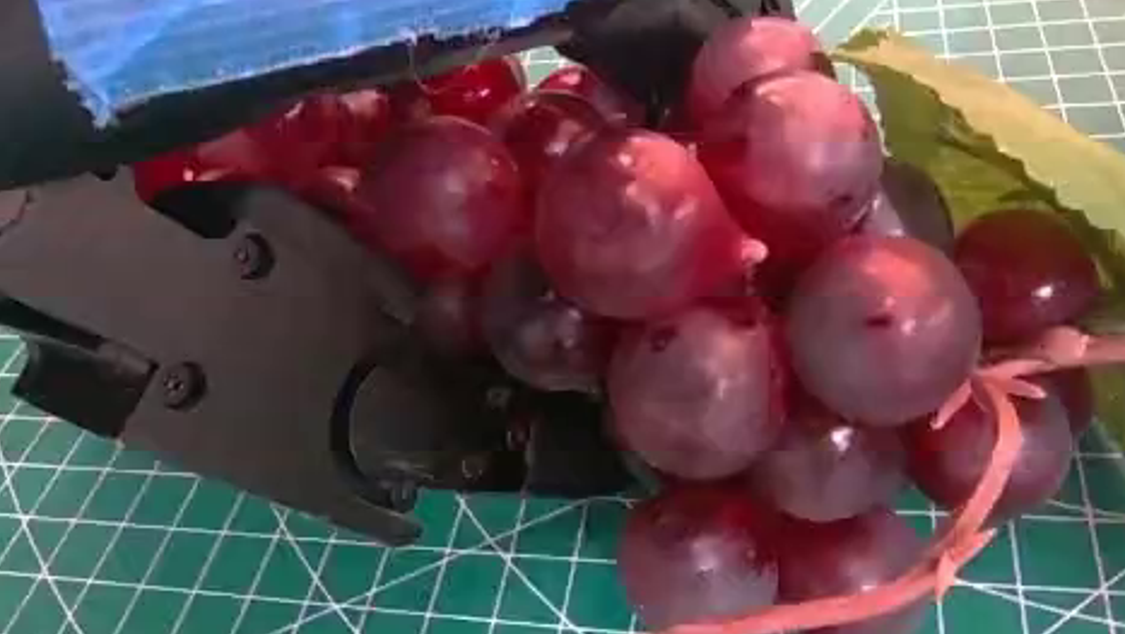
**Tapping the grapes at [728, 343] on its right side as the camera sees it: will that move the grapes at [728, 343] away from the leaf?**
Yes

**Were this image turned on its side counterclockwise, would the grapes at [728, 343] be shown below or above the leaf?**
Below

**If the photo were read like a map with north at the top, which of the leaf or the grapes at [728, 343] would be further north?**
The leaf

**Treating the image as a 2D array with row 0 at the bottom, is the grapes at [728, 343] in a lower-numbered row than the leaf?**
Yes

